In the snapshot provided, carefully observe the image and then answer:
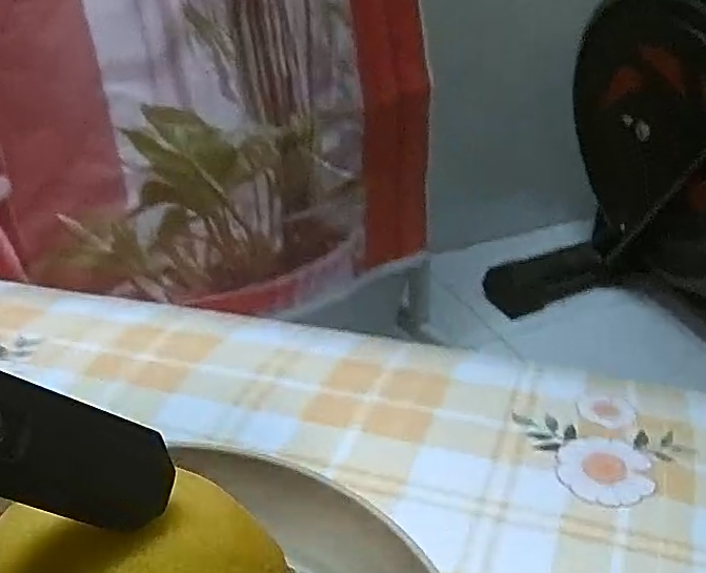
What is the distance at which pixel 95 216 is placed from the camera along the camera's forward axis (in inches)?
29.38

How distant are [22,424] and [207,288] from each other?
2.473 ft

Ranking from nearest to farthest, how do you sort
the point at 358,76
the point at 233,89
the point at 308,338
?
the point at 308,338 < the point at 233,89 < the point at 358,76

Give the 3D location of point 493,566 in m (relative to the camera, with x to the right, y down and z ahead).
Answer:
(0.047, 0.084, 0.234)

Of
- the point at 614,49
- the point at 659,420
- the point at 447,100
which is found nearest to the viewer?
the point at 659,420

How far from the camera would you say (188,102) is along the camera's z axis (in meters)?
0.758

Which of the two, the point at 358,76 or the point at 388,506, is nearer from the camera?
the point at 388,506

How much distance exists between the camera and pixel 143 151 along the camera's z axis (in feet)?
2.460

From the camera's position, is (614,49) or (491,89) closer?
(614,49)

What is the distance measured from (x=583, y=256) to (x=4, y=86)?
3.299 ft

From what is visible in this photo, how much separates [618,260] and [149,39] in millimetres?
895

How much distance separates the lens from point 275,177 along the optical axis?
0.846 metres

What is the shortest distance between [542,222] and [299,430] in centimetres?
128.6

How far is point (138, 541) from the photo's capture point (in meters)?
0.118

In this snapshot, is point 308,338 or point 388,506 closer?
point 388,506

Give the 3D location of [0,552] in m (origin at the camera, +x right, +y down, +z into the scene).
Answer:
(-0.058, 0.044, 0.116)

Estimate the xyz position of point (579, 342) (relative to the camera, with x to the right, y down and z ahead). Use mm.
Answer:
(360, 74, 1206)

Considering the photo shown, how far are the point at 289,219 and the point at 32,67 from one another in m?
0.332

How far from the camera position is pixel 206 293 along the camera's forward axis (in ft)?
2.794

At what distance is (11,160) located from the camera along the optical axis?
26.49 inches

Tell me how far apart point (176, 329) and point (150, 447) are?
24.9cm

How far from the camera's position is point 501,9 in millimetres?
1274

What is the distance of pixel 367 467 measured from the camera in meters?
0.276
